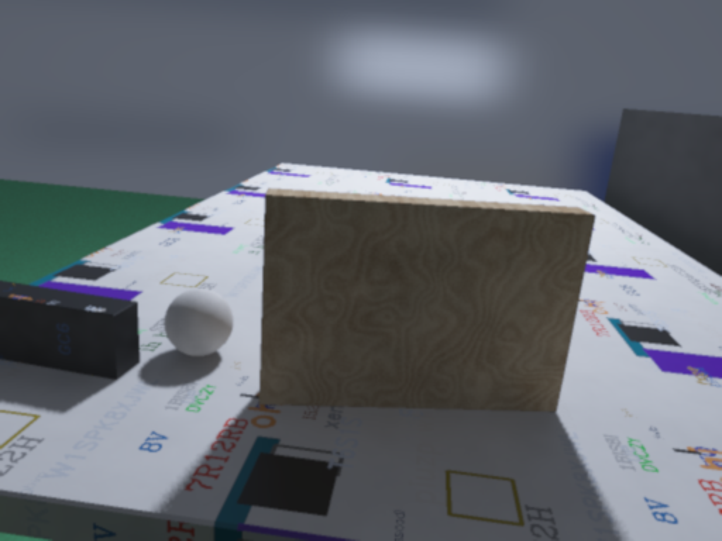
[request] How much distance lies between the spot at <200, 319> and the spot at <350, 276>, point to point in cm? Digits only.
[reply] 14.1
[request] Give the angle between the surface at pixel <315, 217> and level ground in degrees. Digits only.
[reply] 90
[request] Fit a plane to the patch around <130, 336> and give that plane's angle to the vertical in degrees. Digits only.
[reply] 0
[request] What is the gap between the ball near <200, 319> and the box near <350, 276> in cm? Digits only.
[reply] 5.2
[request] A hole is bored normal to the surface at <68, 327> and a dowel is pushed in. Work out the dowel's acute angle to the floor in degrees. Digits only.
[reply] 0
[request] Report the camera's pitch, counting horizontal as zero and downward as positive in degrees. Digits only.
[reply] 17
